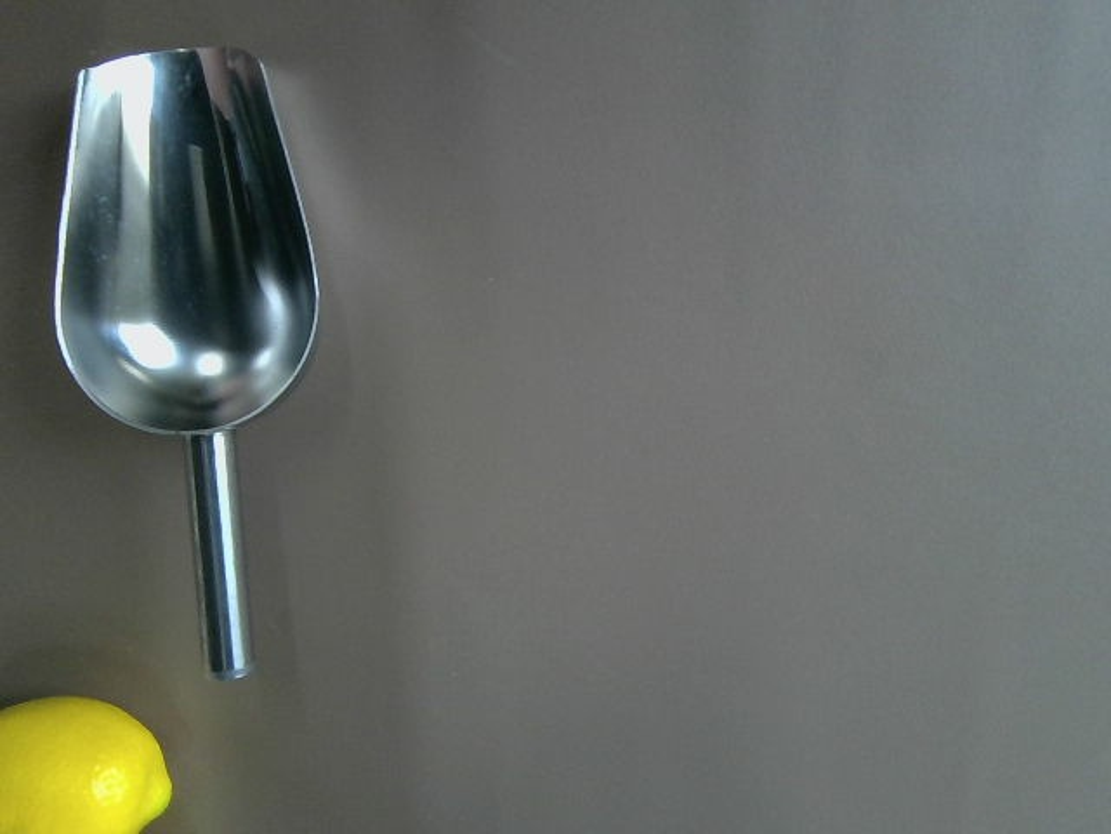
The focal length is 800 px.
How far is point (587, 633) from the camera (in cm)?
36.6
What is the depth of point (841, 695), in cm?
37.4
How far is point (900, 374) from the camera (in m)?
0.342
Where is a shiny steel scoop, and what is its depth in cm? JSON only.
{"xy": [184, 242], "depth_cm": 30.8}
